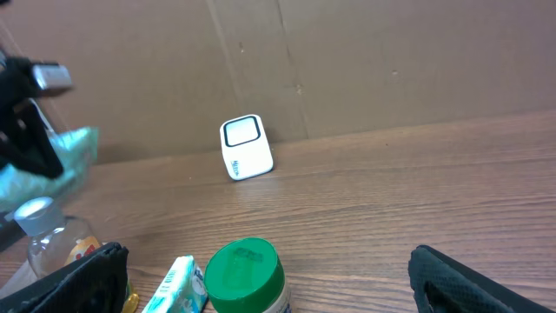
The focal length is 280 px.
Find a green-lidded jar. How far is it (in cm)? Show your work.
Position in the image: (246, 283)
Opposite edges: (205, 275), (284, 275)
Span in the image = 284 - 205 = 79 px
Real span ≈ 6.6 cm
Distance = focal length * real span / span in the image = 280 * 6.6 / 79 = 23.4 cm
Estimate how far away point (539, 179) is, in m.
0.355
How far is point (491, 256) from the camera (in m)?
0.278
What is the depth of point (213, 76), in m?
0.648
